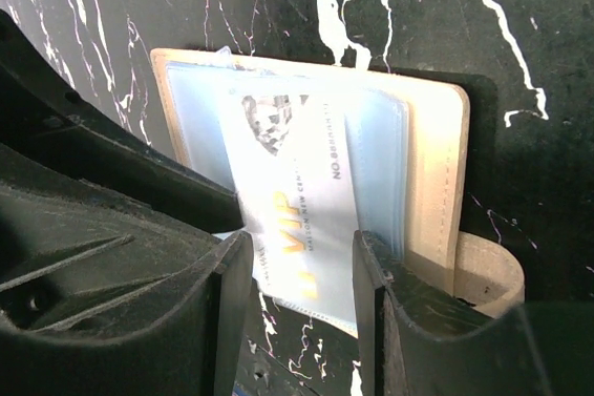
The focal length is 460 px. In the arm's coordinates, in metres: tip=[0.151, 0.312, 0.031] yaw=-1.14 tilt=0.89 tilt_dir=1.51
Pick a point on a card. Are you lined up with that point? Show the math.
Card: pixel (298, 184)
Going straight down, the gripper lands at: (326, 227)
Error right in the picture ≈ -0.012 m
Error up in the picture ≈ 0.012 m
Picture right, in the arm's axes = (cos(yaw), sin(yaw)) = (cos(-1.14), sin(-1.14)) = (0.418, -0.909)
Picture up, in the arm's axes = (-sin(yaw), cos(yaw)) = (0.909, 0.418)
Move = error right · picture right + error up · picture up = -0.012 · (0.418, -0.909) + 0.012 · (0.909, 0.418) = (0.006, 0.016) m
New position = tip + move = (0.151, 0.312) + (0.006, 0.016) = (0.157, 0.328) m
Distance to move = √(0.006² + 0.016²) = 0.017 m
Lined up (within 0.02 m)? 0.017 < 0.02, so yes
